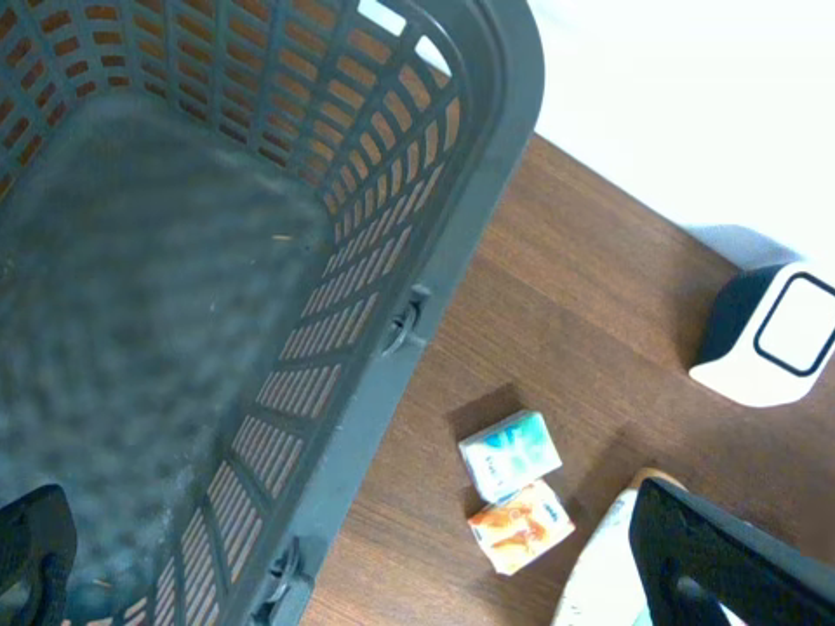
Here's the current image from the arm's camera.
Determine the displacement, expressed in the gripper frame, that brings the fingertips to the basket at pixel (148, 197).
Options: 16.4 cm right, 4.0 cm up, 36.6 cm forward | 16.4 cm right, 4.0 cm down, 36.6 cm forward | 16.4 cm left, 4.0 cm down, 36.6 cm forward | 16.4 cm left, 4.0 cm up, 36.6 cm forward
16.4 cm left, 4.0 cm down, 36.6 cm forward
